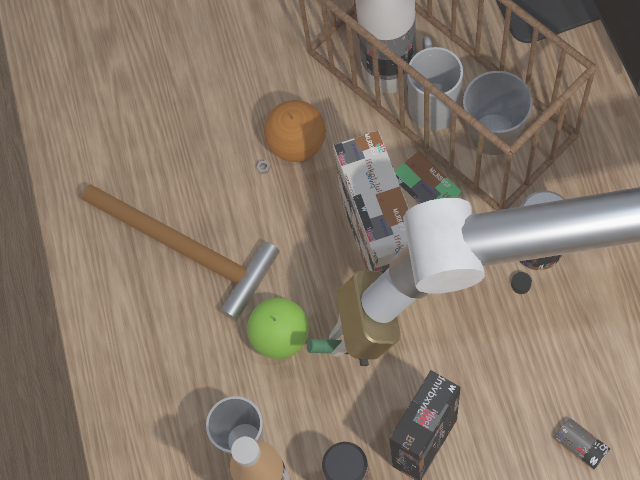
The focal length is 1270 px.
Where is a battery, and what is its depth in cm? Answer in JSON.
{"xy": [582, 443], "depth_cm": 156.2}
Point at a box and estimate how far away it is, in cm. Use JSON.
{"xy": [371, 199], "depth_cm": 152.4}
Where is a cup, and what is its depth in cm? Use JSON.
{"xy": [498, 107], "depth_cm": 174.2}
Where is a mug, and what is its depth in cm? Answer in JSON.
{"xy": [442, 76], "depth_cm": 175.8}
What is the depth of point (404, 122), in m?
1.739
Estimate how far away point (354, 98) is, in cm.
178.8
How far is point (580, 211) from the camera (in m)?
1.295
